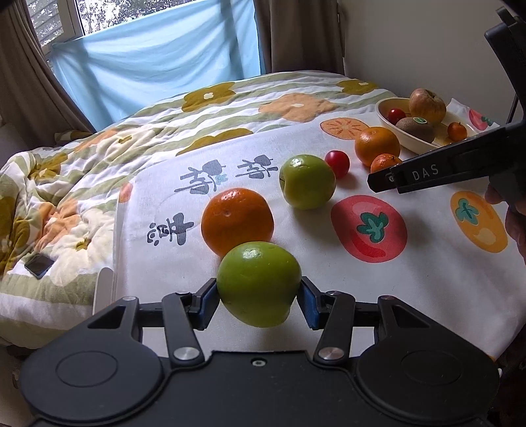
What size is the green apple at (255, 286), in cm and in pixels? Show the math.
Actual span: about 4.8 cm
Edge pixels: (241, 321), (273, 244)
Apparent span = sqrt((273 - 241)^2 + (321 - 244)^2) = 83 px
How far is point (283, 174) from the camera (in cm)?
22.5
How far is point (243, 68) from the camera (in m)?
1.367
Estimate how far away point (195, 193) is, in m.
0.286
